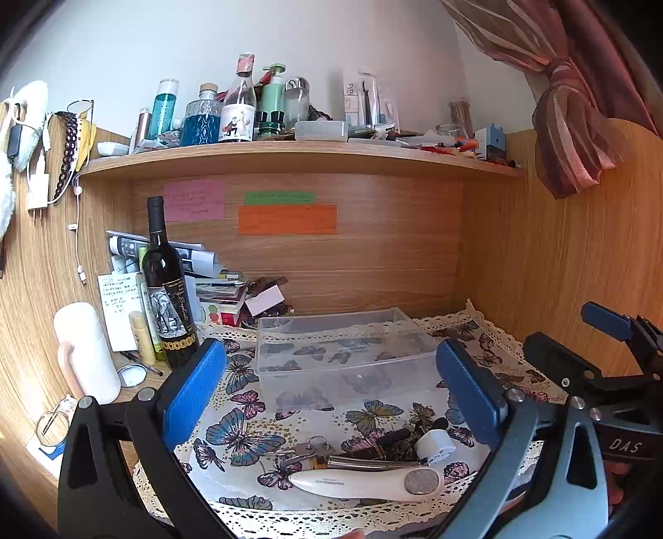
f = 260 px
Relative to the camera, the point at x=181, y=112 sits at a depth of 16.6 in.
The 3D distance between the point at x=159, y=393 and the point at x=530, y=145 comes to 21.5 in.
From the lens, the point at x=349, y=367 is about 11.4 in away.
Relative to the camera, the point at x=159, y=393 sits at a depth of 2.5 in.
